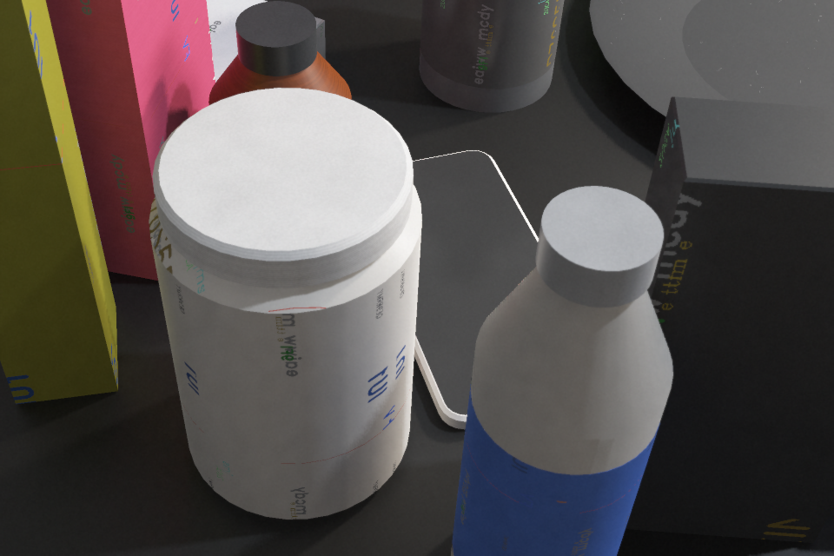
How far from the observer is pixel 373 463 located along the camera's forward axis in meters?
0.398

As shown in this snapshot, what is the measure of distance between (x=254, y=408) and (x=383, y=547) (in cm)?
8.2

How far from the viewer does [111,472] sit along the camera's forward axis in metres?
0.421

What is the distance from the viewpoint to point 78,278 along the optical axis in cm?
39.8

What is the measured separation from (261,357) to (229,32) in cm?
27.2

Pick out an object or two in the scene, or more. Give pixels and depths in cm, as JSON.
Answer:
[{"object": "bottle", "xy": [566, 387], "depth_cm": 29.2}, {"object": "box", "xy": [744, 321], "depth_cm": 32.8}]

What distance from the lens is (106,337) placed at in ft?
1.399

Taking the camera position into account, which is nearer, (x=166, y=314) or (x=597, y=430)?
(x=597, y=430)

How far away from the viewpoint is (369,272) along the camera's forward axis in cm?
33.1

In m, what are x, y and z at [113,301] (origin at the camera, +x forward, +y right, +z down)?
(0.467, -0.125, 0.009)

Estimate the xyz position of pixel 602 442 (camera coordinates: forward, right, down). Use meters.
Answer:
(0.300, 0.049, 0.043)

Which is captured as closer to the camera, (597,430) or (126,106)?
(597,430)

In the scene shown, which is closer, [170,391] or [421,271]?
[170,391]

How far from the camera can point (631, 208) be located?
11.21 inches

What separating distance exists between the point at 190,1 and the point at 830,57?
0.352 metres

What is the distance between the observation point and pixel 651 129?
57.1cm

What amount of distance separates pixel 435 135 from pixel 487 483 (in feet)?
0.867

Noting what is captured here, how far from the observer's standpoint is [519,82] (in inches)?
22.25
